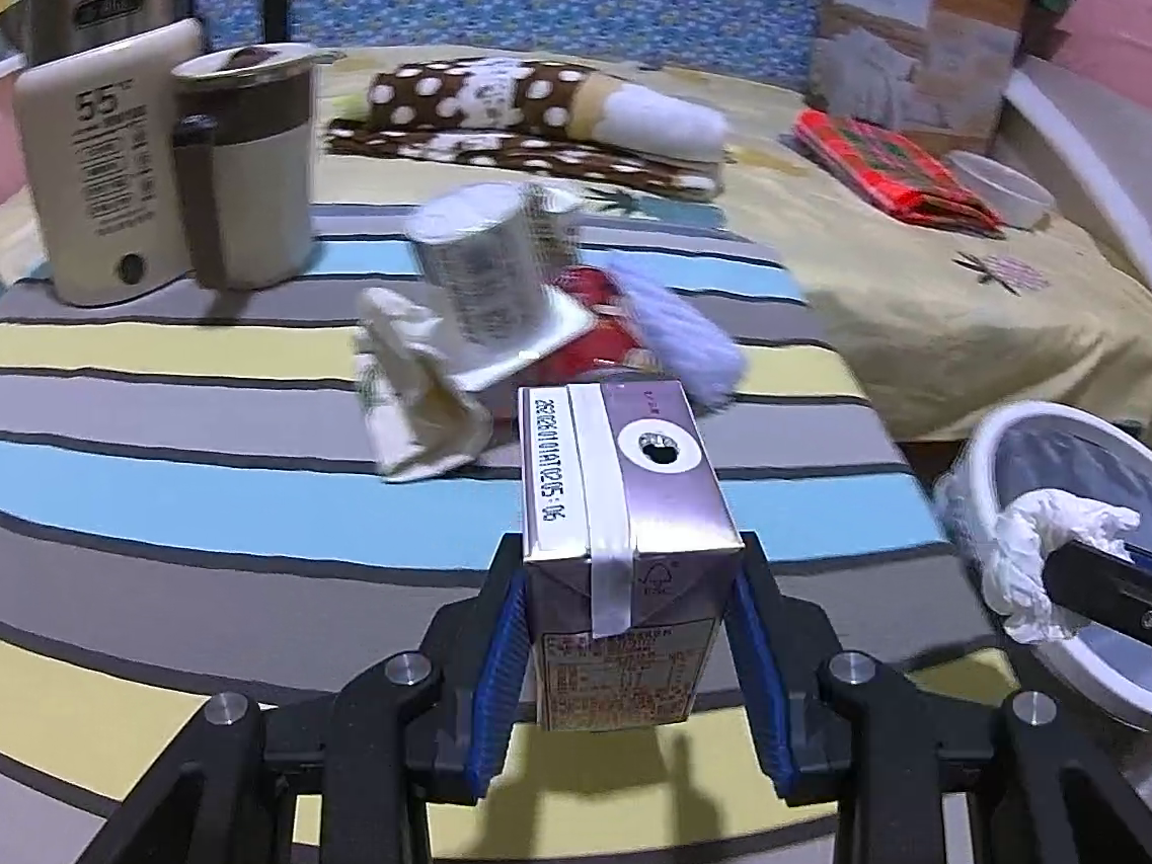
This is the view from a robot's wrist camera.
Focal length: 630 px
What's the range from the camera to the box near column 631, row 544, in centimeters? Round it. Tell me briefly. The box near column 631, row 544 sits about 10 cm away.
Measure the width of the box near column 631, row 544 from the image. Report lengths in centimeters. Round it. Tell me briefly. Somewhere near 4 cm.
